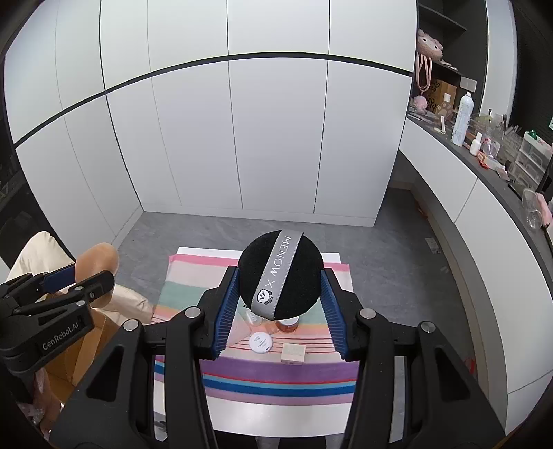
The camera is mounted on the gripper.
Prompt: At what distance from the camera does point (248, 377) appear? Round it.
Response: 15 in.

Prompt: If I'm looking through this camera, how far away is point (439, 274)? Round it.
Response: 42 in.

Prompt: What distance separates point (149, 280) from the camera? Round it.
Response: 42 in.

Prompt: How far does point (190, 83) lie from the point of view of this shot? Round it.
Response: 35 in.

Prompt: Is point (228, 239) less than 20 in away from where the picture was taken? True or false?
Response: False.

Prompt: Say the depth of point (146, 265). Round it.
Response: 46 in.

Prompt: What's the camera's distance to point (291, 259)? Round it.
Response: 4 in.

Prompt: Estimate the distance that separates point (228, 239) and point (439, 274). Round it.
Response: 56 in.

